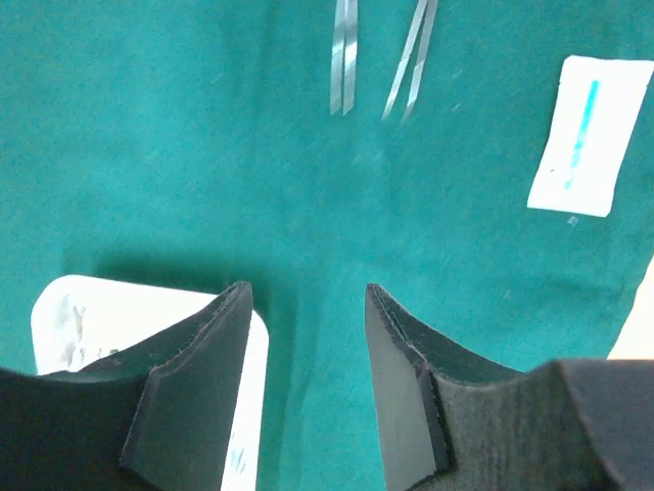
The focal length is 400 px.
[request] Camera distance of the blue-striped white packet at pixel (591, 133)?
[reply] 0.253 m
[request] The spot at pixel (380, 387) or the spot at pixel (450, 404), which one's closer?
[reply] the spot at pixel (450, 404)
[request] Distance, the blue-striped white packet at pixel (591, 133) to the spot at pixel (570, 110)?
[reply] 0.020 m
